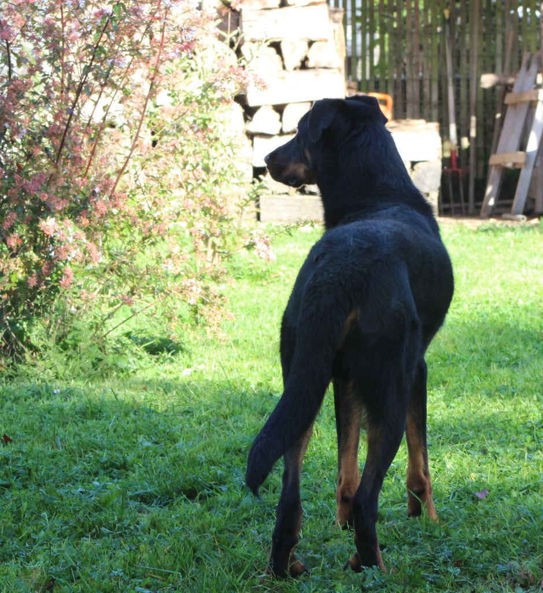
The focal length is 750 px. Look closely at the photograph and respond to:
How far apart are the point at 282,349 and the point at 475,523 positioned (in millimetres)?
1148

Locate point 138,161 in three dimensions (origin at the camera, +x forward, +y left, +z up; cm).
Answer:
(553, 98, 100)

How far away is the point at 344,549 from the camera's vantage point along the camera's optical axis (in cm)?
283

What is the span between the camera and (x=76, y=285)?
517 centimetres

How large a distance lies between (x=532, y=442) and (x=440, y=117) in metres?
11.8

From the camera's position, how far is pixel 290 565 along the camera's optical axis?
2.64 m

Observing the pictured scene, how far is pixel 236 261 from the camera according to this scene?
28.0 feet

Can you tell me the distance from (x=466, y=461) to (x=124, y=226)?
2.94m

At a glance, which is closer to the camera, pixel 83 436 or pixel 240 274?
pixel 83 436

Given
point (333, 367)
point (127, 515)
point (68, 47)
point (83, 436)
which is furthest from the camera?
point (68, 47)

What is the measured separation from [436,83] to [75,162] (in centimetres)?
1071

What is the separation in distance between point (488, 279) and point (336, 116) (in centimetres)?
501

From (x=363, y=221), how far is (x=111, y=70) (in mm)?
2838

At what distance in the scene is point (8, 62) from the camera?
479 cm

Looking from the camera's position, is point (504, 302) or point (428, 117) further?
point (428, 117)

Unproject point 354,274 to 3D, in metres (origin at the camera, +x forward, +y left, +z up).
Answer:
(2.43, -0.27, 0.07)

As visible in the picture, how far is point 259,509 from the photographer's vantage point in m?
3.29

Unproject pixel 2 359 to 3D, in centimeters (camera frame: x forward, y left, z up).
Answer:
(524, 189, -44)

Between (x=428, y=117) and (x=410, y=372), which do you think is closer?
(x=410, y=372)

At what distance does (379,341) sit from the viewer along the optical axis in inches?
94.9

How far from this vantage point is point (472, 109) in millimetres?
14281

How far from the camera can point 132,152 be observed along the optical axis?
17.0 ft

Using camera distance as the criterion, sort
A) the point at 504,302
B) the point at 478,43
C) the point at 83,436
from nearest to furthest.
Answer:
the point at 83,436
the point at 504,302
the point at 478,43
